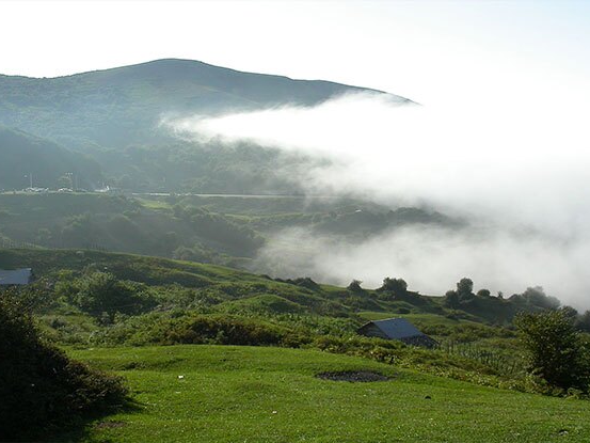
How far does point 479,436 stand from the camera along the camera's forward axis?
1939 centimetres

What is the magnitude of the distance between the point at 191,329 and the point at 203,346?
200 inches

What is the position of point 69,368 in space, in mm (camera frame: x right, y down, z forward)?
(-7964, 5216, 22951)

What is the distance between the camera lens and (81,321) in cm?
5457

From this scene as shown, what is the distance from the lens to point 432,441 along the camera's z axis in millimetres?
18701

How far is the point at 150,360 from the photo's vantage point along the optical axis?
3275 centimetres

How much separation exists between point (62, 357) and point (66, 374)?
3.10ft

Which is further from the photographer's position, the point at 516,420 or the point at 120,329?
the point at 120,329

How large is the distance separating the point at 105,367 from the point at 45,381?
986cm

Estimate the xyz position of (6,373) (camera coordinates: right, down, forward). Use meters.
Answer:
(-8.86, 4.67, 20.00)

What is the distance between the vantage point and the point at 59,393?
2118 centimetres

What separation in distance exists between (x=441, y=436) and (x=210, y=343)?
75.5ft

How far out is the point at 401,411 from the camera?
75.9ft

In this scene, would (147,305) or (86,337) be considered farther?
(147,305)

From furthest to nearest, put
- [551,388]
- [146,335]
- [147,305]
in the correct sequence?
[147,305] → [146,335] → [551,388]

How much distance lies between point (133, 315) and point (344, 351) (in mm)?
24809

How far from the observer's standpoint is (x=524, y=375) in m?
38.2

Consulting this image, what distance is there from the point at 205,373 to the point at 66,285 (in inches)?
1795

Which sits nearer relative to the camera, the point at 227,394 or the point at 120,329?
the point at 227,394

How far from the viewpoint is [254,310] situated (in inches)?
2666

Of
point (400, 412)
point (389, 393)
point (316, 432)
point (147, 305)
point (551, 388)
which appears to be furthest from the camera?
point (147, 305)

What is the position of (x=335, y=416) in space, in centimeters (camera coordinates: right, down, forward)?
(137, 660, 2171)

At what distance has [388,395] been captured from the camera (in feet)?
88.0
